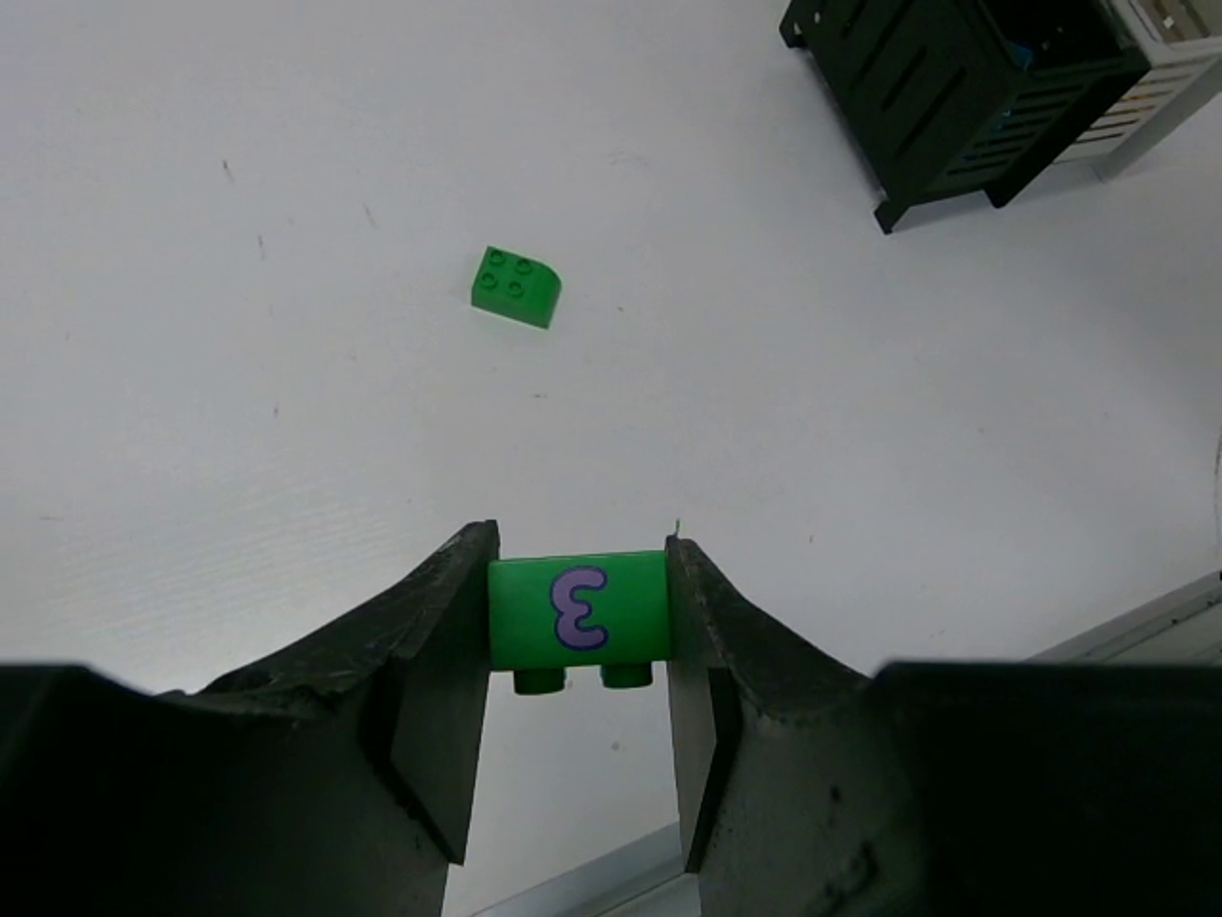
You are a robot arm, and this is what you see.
Would you mind estimating how wide the green lego at 516,287 is?
4.7 cm
Can you tell me which is farther away, the black bin or the green brick at 541,597?
the black bin
So how far is the green lego at 516,287 from the black bin at 961,94?
27.9 cm
